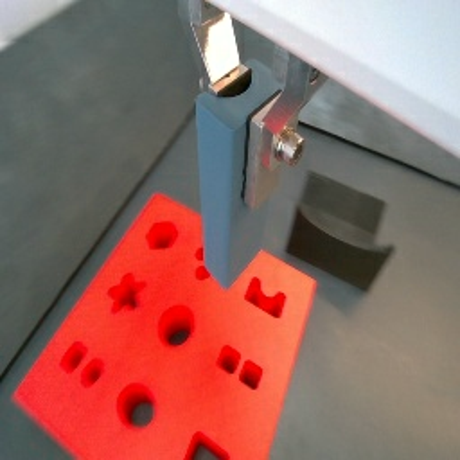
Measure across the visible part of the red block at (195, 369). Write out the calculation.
True size ≈ 23.2 cm
Opposite edges: (75, 302), (279, 416)
Apparent size = √((279 - 75)² + (416 - 302)²) = 234 px
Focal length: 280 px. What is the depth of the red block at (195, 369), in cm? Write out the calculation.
Distance from the camera = focal length · true size / apparent size = 280 · 23.2 / 234 = 27.8 cm
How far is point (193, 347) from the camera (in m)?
0.289
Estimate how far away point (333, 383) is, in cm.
32.2
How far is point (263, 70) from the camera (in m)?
0.139
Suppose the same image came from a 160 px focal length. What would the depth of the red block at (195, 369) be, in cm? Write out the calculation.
Distance from the camera = focal length · true size / apparent size = 160 · 23.2 / 234 = 15.9 cm
